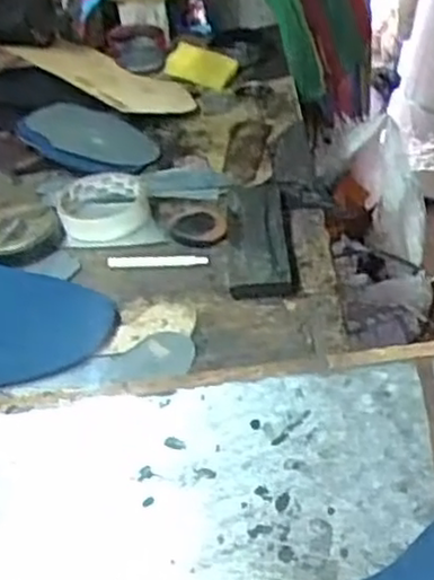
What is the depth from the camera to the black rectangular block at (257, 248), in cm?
72.7
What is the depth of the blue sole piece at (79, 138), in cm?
90.8
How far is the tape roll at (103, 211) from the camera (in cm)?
77.6
